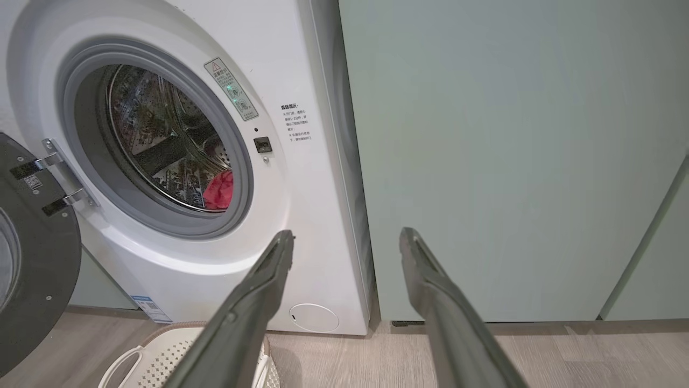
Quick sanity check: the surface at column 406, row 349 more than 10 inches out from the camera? yes
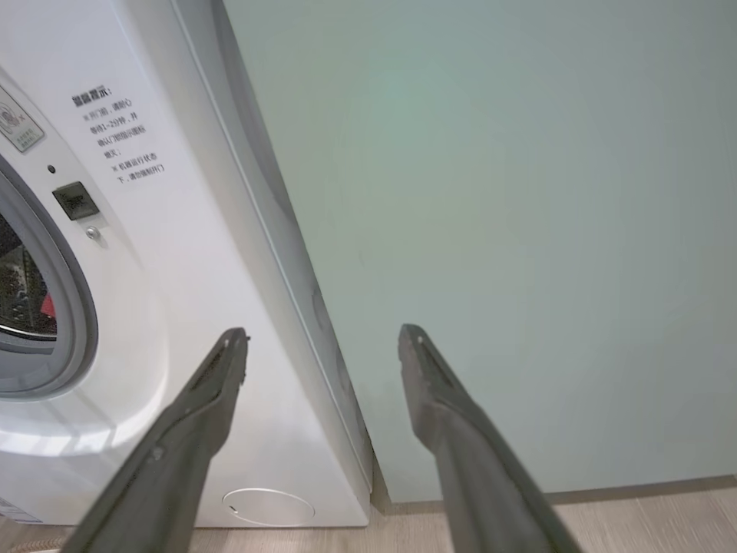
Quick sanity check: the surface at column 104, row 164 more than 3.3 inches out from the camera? yes
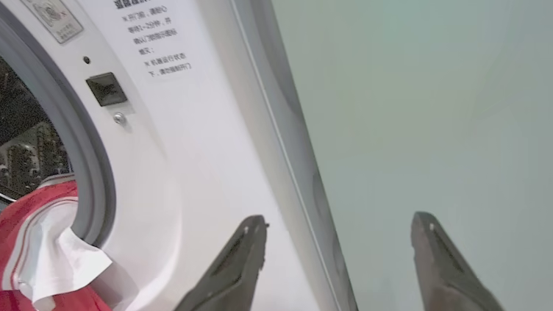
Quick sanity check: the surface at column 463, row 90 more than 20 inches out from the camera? no
